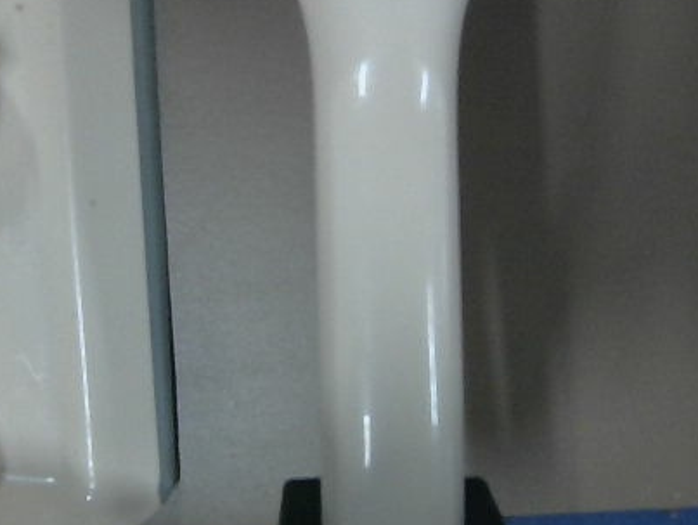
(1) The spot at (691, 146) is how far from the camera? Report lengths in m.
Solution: 0.184 m
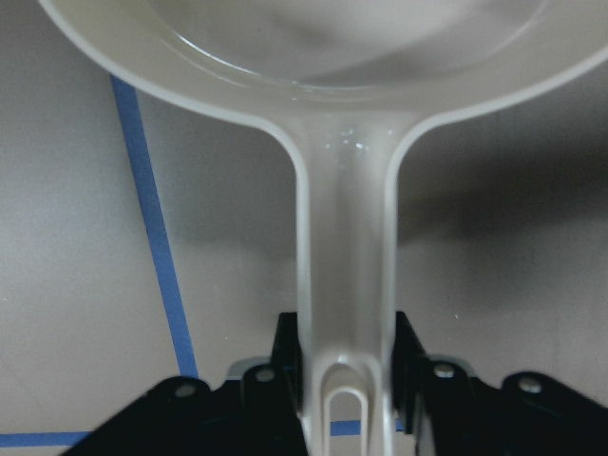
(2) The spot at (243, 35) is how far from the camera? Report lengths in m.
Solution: 0.179 m
